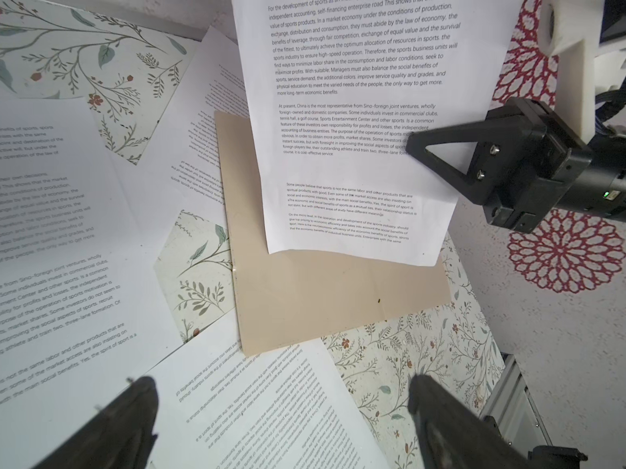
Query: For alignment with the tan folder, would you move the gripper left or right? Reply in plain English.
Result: For alignment with the tan folder, the direction of travel is right.
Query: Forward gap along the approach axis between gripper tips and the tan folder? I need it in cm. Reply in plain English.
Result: To be level with the tan folder, the gripper must still advance 23.2 cm.
